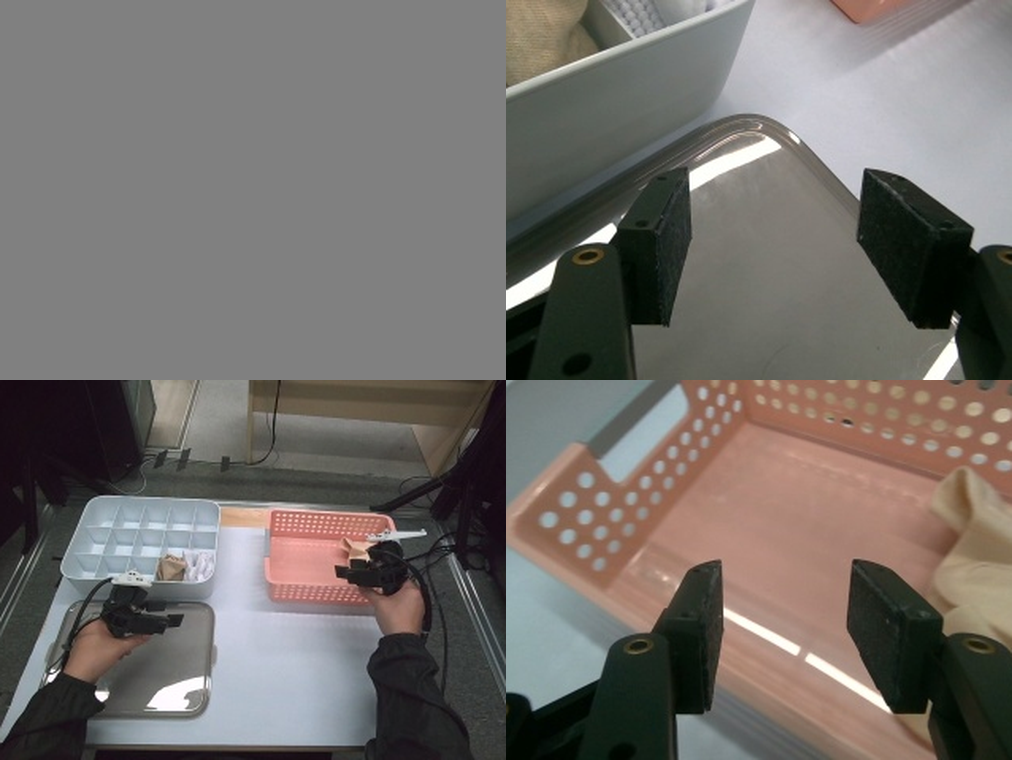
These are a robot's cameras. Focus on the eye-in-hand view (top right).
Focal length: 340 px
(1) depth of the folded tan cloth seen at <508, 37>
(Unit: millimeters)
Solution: 108 millimeters
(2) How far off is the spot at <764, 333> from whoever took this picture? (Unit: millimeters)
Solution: 148 millimeters
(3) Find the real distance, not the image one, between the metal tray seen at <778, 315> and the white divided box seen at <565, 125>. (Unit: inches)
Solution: 4.5 inches
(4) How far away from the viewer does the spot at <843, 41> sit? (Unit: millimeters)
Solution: 250 millimeters
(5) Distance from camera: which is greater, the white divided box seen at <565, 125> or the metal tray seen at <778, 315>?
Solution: The metal tray
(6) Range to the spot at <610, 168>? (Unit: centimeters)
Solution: 16.0 centimeters
